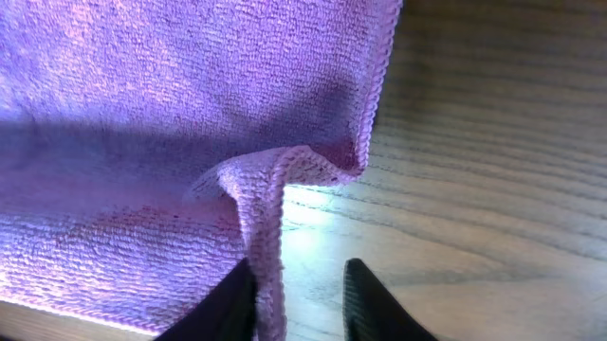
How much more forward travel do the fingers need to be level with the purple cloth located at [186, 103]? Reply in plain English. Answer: The axial distance from the jaws to the purple cloth located at [186, 103] is 50 millimeters.
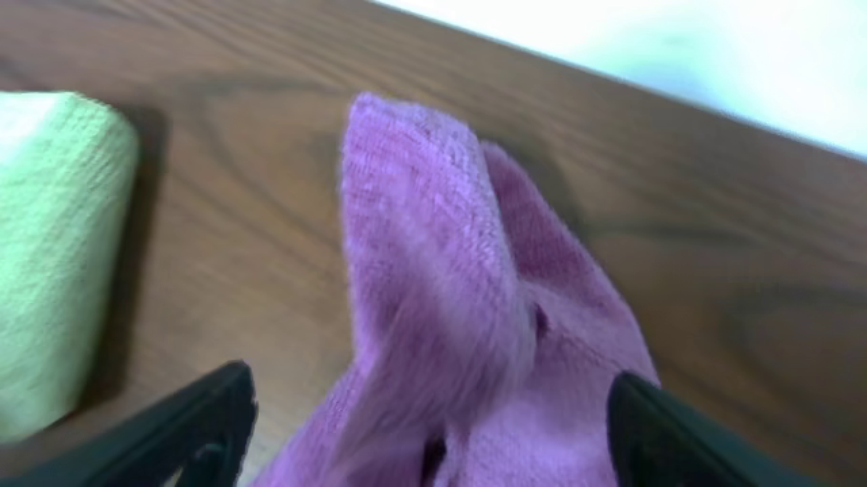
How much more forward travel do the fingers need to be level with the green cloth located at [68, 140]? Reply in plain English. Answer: The axial distance from the jaws to the green cloth located at [68, 140] is 123 millimeters.
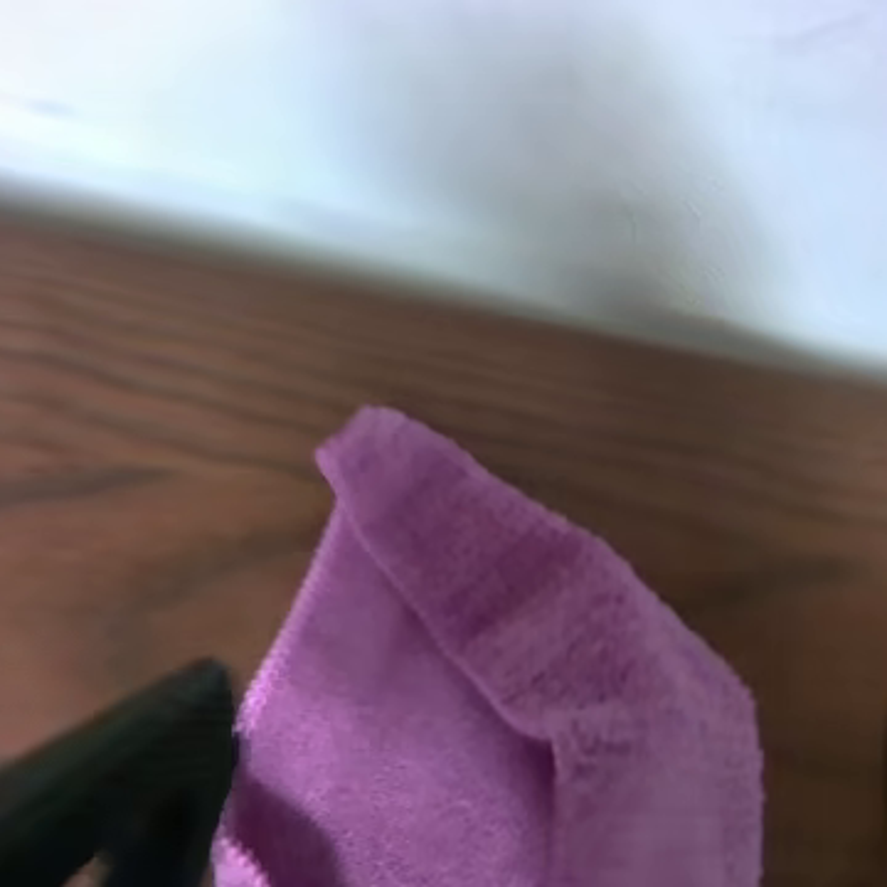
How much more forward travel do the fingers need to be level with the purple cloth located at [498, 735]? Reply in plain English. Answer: The axial distance from the jaws to the purple cloth located at [498, 735] is 73 millimeters.
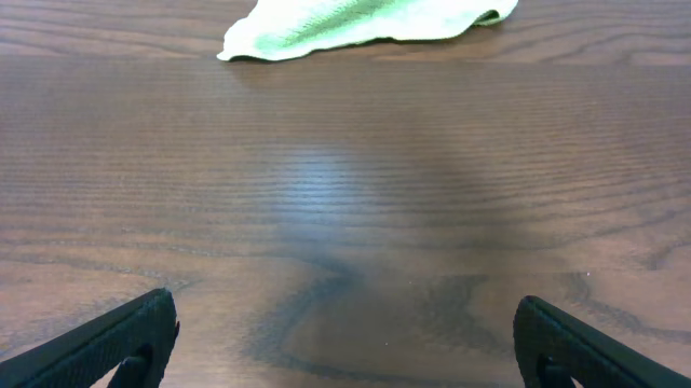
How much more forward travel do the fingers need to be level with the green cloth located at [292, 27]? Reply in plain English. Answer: The axial distance from the jaws to the green cloth located at [292, 27] is 216 millimeters.
